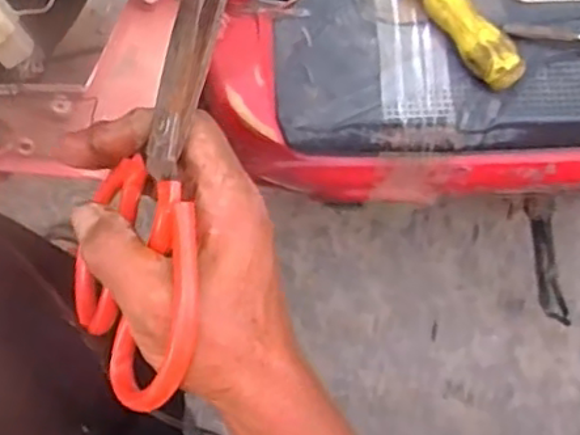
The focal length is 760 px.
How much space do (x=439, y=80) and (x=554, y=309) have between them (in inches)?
14.00

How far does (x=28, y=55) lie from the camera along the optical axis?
29.4 cm

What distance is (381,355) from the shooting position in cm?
85.8

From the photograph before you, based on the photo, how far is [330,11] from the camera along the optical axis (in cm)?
53.6

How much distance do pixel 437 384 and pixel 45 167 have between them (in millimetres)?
519

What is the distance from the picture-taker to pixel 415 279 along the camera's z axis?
0.874 metres

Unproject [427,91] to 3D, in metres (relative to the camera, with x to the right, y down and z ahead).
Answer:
(0.094, -0.088, 0.534)

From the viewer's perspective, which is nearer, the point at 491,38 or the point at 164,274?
the point at 164,274

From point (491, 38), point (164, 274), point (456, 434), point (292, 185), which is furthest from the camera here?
point (456, 434)

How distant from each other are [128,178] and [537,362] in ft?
2.111

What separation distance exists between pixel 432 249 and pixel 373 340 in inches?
4.80

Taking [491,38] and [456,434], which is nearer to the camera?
[491,38]

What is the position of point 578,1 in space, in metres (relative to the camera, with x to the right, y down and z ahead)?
(0.204, -0.155, 0.560)

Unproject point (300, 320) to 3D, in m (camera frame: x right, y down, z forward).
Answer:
(0.009, 0.112, 0.860)

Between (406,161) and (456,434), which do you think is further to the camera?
(456,434)

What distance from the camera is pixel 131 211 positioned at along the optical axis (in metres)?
0.348

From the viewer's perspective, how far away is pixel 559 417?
859 millimetres

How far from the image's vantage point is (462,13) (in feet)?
1.725

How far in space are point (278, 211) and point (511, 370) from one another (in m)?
0.300

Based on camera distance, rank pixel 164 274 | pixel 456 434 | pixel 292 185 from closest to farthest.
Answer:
pixel 164 274 < pixel 292 185 < pixel 456 434

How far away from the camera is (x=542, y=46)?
555 millimetres

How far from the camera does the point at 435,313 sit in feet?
2.864

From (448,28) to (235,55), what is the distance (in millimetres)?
148
